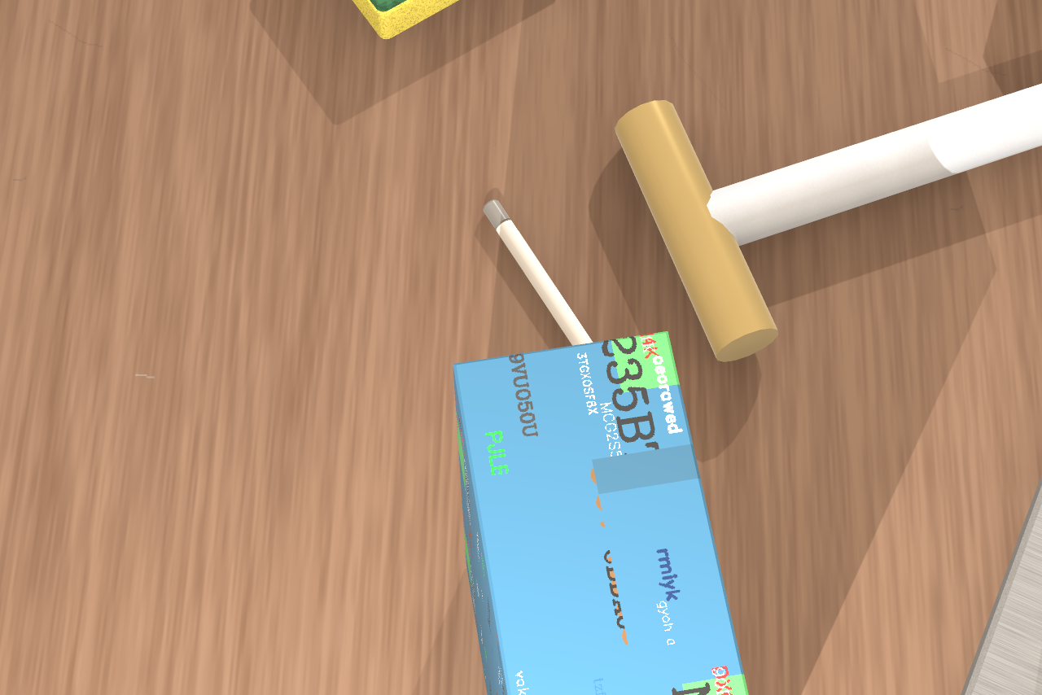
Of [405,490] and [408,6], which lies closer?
[405,490]

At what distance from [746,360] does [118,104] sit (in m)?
0.289

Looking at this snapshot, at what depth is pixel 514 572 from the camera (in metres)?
0.418

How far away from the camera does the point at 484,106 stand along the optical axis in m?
0.710

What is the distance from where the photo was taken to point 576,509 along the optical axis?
425 millimetres

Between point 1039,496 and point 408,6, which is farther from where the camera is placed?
point 408,6

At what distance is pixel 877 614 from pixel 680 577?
9.15 inches

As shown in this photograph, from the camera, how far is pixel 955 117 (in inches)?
26.90

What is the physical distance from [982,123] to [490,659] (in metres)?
0.326

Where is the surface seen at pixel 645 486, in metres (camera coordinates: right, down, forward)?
(0.032, 0.036, 0.428)

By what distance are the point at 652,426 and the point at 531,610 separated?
5.9 cm

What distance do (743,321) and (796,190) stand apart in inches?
2.51

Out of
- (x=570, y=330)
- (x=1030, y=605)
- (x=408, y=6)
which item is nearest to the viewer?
(x=1030, y=605)

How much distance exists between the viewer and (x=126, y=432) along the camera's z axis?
0.650 metres

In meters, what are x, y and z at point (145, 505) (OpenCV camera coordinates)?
(-0.146, 0.062, 0.639)

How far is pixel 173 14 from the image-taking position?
0.726 meters

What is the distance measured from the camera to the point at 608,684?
0.408 meters

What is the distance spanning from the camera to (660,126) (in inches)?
26.64

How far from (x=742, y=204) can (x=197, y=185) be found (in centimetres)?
22.8

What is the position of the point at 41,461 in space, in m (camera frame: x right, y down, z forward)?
(-0.188, 0.045, 0.645)

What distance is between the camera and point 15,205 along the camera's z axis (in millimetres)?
688

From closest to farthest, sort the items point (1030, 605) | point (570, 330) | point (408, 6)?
1. point (1030, 605)
2. point (570, 330)
3. point (408, 6)
